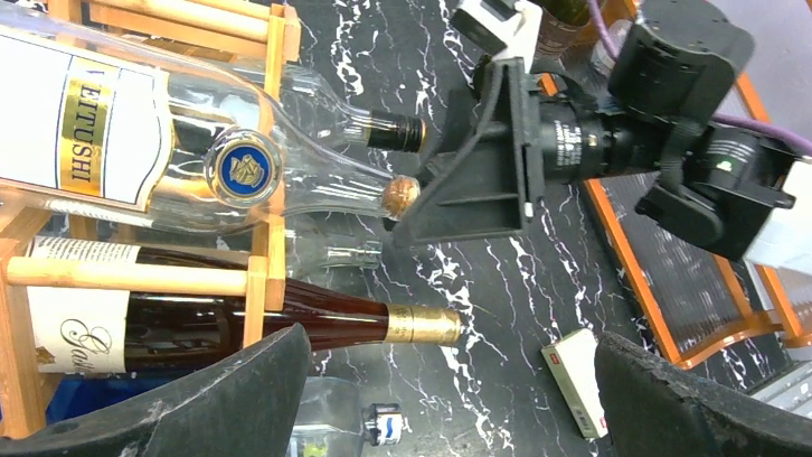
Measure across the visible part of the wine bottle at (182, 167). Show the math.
Physical size ≈ 8.5 cm
Edges: (164, 229), (213, 66)
Apparent size = sqrt((213 - 164)^2 + (229 - 66)^2) = 170 px
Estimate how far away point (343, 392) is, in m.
0.37
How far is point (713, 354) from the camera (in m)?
0.68
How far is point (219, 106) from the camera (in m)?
0.23
